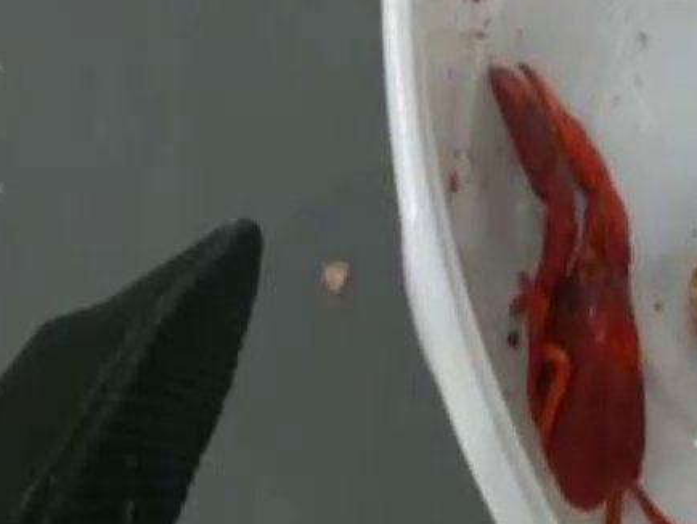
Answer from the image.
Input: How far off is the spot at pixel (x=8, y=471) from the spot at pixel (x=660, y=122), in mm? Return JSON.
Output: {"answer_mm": 183}
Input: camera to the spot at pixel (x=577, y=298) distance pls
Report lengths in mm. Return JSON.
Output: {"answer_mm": 179}
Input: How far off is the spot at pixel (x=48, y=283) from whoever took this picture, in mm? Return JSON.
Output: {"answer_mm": 203}
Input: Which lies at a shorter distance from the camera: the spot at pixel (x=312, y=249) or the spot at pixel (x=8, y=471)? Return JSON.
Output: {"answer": "spot at pixel (x=8, y=471)"}
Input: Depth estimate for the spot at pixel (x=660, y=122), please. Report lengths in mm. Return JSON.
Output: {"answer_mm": 212}
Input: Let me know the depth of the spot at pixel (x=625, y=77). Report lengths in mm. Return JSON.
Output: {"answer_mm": 214}
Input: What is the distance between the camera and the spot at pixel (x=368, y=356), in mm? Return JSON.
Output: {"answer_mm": 203}
